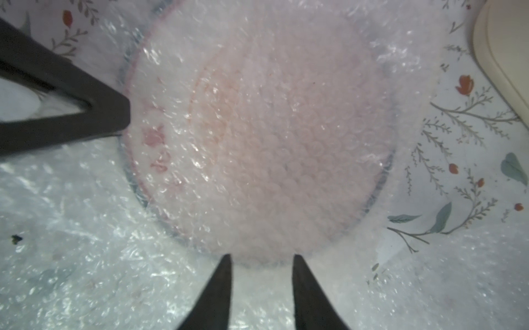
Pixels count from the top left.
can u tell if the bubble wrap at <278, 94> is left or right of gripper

The bubble wrap at <278, 94>? right.

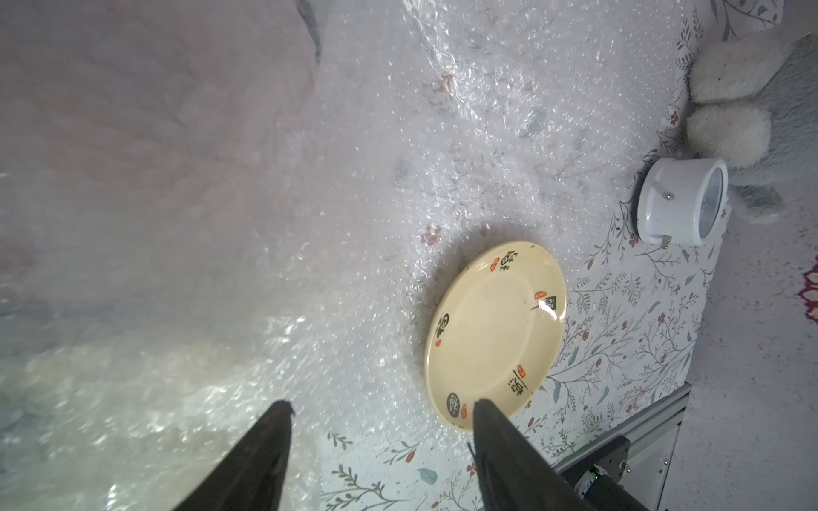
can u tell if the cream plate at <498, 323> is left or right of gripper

The cream plate at <498, 323>? right.

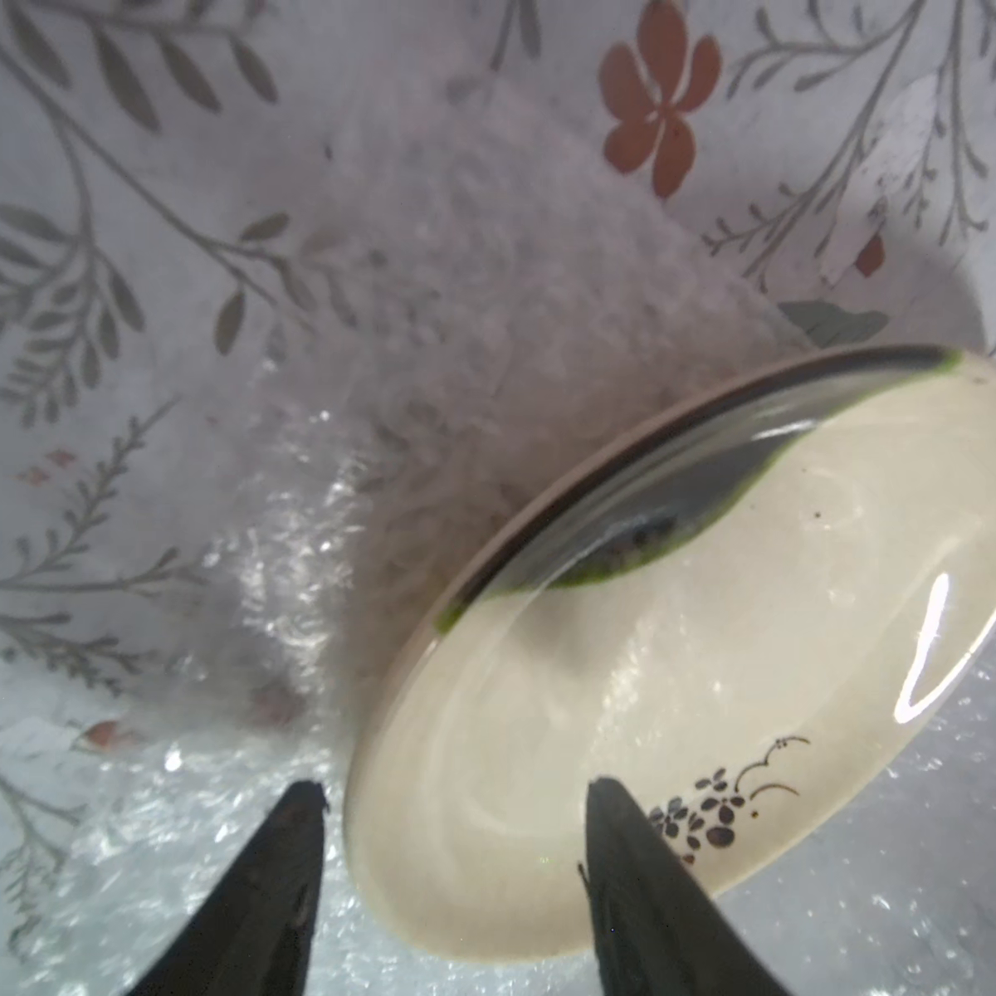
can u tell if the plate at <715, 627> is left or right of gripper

The plate at <715, 627>? right.

